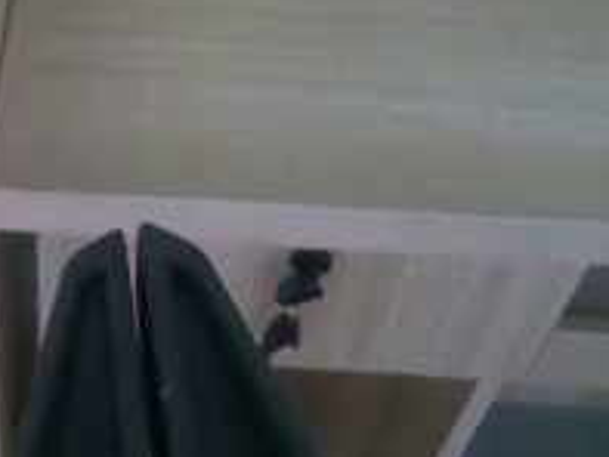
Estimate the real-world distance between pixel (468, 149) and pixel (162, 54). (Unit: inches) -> about 6.5 inches
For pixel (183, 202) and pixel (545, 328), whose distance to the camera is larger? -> pixel (545, 328)
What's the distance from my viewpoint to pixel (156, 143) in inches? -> about 19.8 inches
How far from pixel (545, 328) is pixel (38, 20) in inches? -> about 12.7 inches
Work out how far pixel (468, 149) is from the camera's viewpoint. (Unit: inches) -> about 21.3 inches
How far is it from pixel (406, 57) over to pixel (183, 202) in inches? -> about 6.7 inches
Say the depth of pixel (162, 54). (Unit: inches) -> about 21.7 inches
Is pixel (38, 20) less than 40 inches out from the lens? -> yes
